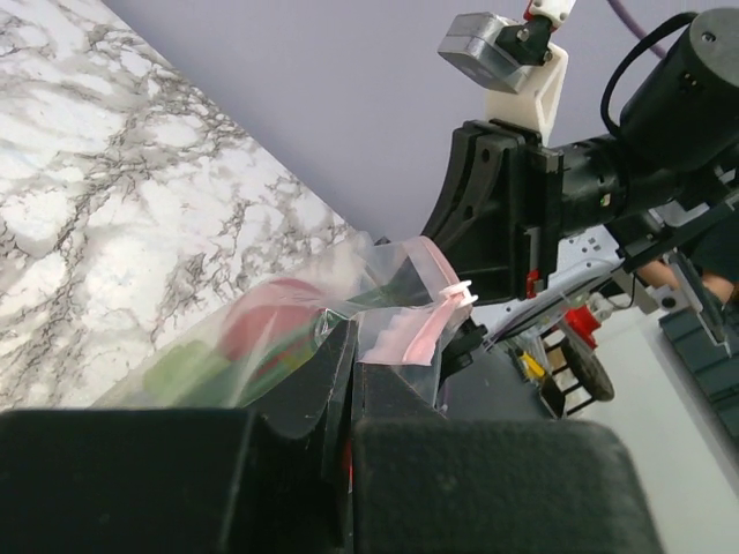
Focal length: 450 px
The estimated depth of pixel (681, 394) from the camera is 235 centimetres.
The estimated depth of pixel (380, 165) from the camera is 76 centimetres.
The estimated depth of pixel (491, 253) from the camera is 28 centimetres.
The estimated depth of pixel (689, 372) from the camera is 238 centimetres.
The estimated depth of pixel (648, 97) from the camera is 24 centimetres.
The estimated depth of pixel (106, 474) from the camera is 3 centimetres.
